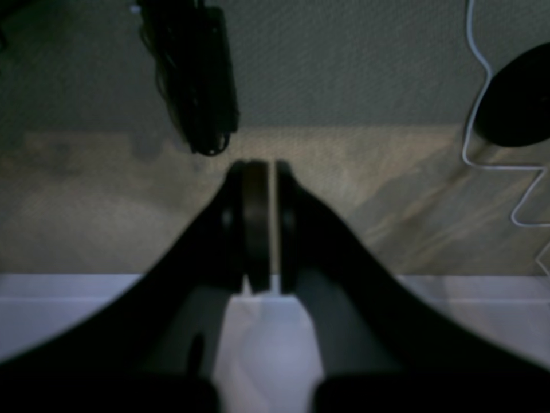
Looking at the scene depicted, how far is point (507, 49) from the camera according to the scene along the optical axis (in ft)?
1.578

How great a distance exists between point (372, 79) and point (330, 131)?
0.109 metres

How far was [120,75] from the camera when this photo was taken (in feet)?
1.571

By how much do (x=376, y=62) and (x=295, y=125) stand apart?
0.526 feet

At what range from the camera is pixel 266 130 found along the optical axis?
562mm

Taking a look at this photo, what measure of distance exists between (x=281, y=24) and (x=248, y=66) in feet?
0.250

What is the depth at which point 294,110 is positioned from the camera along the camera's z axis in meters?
0.539

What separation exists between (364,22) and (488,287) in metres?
0.853

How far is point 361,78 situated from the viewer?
50.5 cm

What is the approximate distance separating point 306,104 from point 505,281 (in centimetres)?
84.9

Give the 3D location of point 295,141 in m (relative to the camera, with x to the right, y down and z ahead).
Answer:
(0.037, -0.119, 0.582)

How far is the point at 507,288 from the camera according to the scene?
0.927m

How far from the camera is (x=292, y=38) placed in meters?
0.458

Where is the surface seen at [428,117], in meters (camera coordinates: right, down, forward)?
(0.271, -0.156, 0.559)

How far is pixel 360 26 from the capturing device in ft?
1.477

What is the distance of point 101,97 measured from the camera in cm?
50.1

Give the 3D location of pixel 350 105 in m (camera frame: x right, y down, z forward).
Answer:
(0.127, -0.171, 0.534)

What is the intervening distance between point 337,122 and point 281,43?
16.5cm
